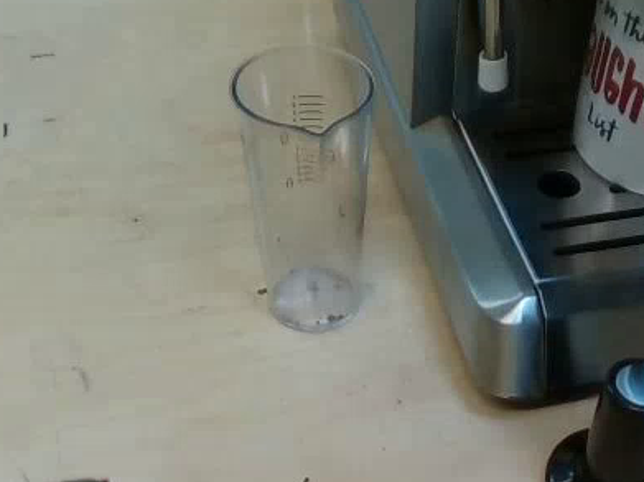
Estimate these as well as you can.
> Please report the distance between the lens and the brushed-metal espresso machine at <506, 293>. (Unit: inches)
around 15 inches
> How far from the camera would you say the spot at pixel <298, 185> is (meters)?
around 0.37 meters
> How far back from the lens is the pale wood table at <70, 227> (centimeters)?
around 49 centimeters
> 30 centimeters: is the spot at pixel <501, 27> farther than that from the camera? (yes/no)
yes
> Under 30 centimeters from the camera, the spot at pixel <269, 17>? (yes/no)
no
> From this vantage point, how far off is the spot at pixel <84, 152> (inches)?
around 21 inches
